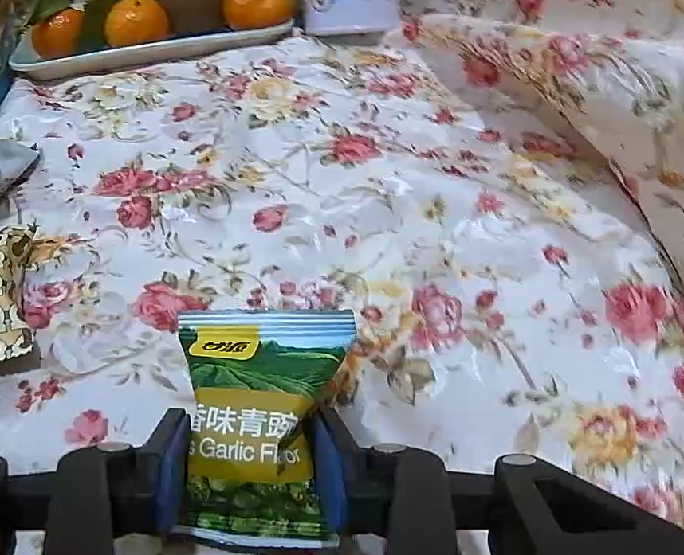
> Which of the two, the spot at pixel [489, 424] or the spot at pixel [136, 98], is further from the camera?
spot at pixel [136, 98]
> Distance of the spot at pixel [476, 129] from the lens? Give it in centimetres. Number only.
29.0
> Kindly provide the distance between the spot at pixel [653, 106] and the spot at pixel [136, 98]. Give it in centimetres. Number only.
26.0
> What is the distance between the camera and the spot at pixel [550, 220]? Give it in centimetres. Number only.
22.9
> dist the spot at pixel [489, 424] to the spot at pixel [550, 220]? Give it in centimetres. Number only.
9.4
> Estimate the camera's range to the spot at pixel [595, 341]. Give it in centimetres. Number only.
19.1
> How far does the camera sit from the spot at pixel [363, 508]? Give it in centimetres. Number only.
9.4
